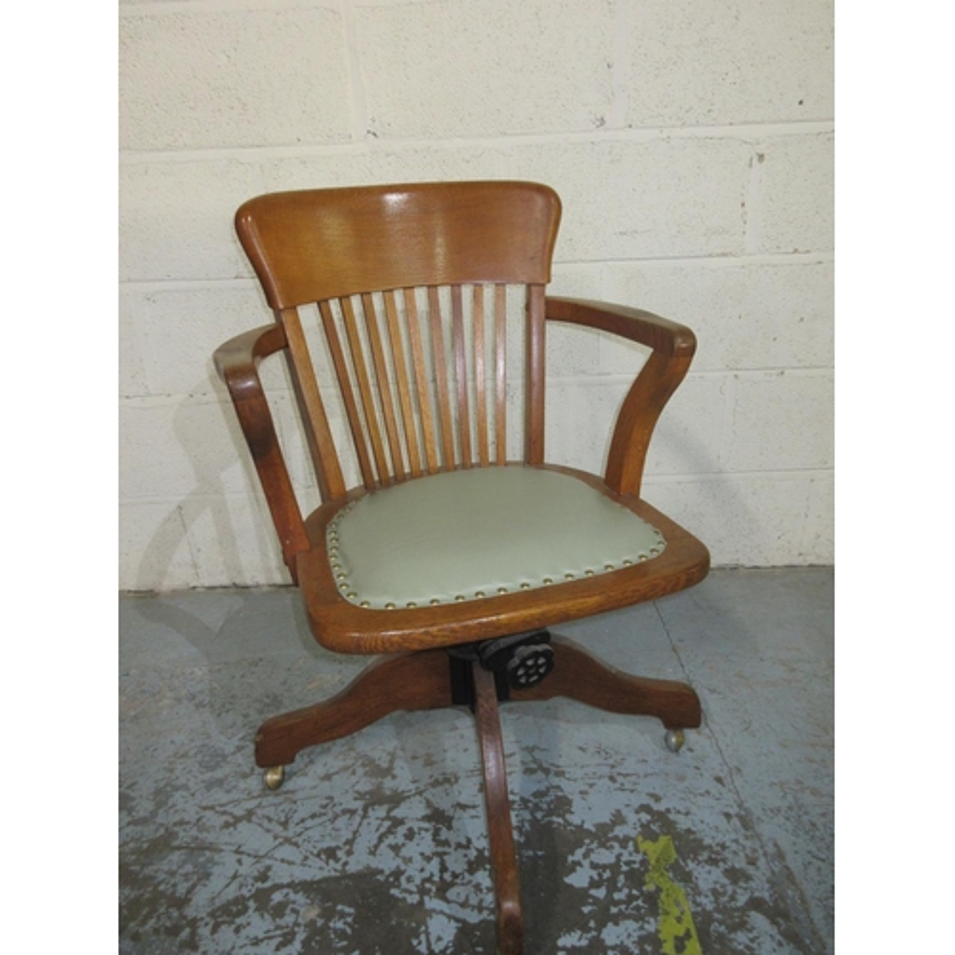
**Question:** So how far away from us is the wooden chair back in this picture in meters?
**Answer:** Somewhere near 1.45m.

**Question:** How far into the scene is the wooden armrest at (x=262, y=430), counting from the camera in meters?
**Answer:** Looks like 1.13m.

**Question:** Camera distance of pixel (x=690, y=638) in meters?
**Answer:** 1.73m or so.

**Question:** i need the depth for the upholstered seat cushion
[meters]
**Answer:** Roughly 1.19m from the viewpoint.

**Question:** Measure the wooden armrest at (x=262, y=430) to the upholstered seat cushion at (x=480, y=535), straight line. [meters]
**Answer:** Approximately 0.29m.

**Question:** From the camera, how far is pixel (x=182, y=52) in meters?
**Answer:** Roughly 1.56m from the viewpoint.

